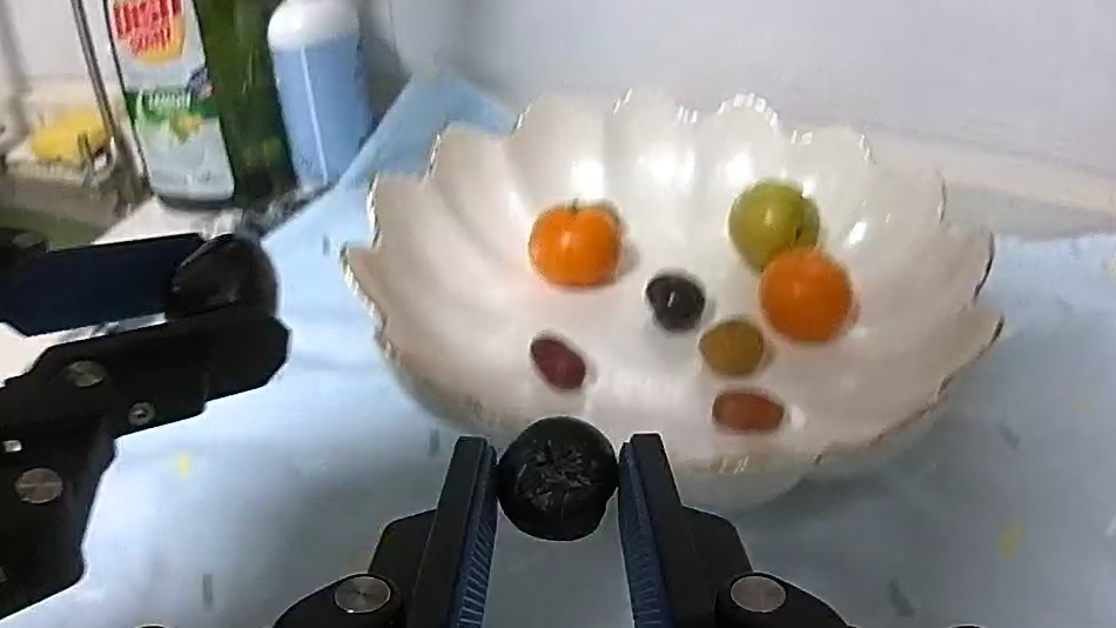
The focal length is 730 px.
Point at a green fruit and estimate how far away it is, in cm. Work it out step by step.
Position in the image: (773, 219)
Edge pixels: (731, 239), (811, 200)
Size in pixels = sqrt((811 - 731)^2 + (239 - 200)^2) = 89 px
Actual size: about 4.7 cm
Depth = focal length * actual size / size in pixels = 730 * 4.7 / 89 = 38.6 cm
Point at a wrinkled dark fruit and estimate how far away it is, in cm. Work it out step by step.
Position in the image: (559, 478)
Edge pixels: (529, 535), (582, 423)
Size in pixels = sqrt((582 - 529)^2 + (535 - 423)^2) = 124 px
Actual size: about 2.2 cm
Depth = focal length * actual size / size in pixels = 730 * 2.2 / 124 = 13.0 cm
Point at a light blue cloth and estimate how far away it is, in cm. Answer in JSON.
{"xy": [1076, 463], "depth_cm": 25.7}
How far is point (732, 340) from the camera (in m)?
0.31
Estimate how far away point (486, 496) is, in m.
0.11
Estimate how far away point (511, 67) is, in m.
0.47
